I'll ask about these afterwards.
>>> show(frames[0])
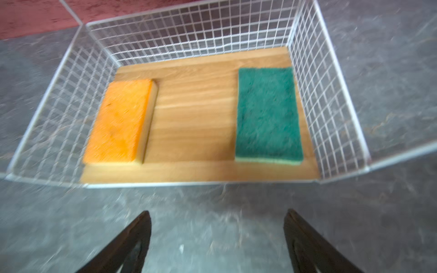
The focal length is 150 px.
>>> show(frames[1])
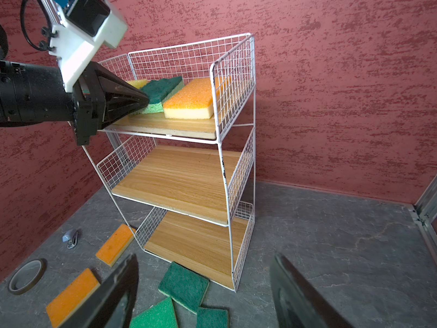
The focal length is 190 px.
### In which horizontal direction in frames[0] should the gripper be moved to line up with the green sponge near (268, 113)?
Right

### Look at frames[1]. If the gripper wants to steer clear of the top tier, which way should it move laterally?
Left

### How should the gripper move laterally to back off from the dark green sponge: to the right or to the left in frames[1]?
Right

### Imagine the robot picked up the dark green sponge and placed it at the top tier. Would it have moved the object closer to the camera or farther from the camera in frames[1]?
Closer

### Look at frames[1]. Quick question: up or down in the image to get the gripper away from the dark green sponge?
Up

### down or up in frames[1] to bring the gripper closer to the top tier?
Up

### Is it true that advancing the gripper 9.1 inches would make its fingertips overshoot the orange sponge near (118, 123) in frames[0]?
Yes

